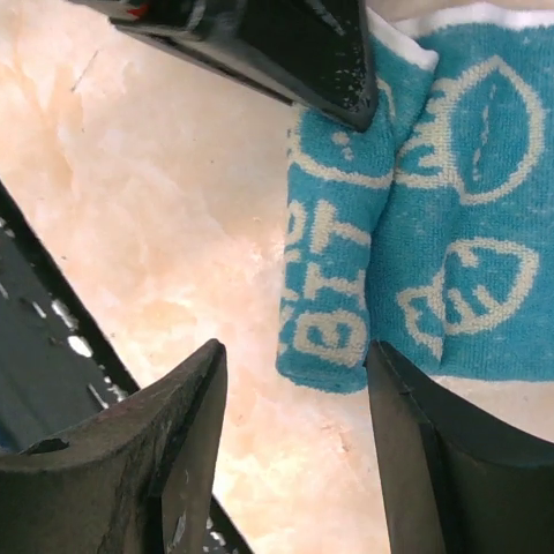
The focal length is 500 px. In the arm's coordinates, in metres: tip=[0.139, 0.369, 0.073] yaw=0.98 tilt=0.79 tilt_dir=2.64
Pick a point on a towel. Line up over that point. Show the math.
Towel: pixel (541, 233)
Where the gripper would land: (307, 334)
Offset right in the image ≈ 0.084 m
Offset up in the image ≈ 0.035 m
Image right, in the arm's axes = (cos(yaw), sin(yaw)) = (cos(0.98), sin(0.98)) = (0.557, 0.830)
Image up, in the arm's axes = (-sin(yaw), cos(yaw)) = (-0.830, 0.557)
Move = offset right × image right + offset up × image up = 0.084 × (0.557, 0.830) + 0.035 × (-0.830, 0.557) = (0.018, 0.089) m
Target = tip + move = (0.139, 0.369) + (0.018, 0.089) = (0.157, 0.458) m
Length of the move = √(0.018² + 0.089²) = 0.091 m
Already lined up (within 0.02 m)? 0.091 ≥ 0.02, so no
